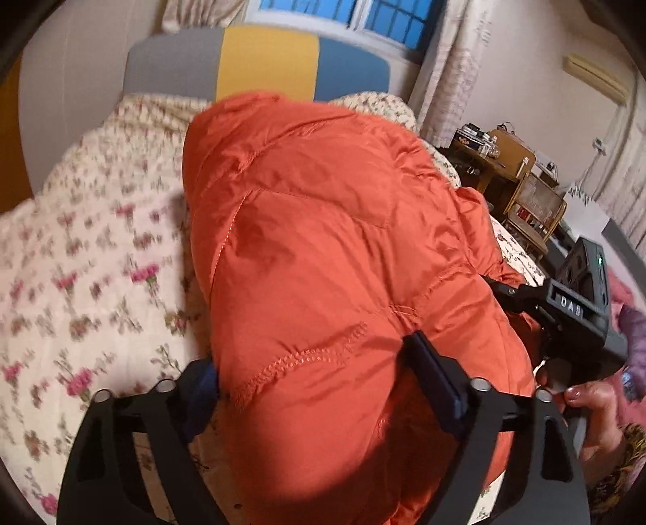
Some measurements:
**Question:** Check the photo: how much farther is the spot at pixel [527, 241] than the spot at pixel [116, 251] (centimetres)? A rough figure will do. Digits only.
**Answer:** 98

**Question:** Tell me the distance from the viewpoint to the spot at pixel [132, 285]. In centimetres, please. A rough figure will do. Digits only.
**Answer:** 18

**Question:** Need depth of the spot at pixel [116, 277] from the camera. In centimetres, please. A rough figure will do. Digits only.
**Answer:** 17

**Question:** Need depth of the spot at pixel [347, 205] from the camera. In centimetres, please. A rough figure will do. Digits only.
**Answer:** 12

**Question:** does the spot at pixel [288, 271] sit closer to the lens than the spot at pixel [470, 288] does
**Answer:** yes

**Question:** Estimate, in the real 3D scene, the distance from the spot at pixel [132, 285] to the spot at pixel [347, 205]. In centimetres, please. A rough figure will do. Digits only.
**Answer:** 20

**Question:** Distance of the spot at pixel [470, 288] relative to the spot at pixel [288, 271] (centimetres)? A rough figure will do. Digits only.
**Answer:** 10

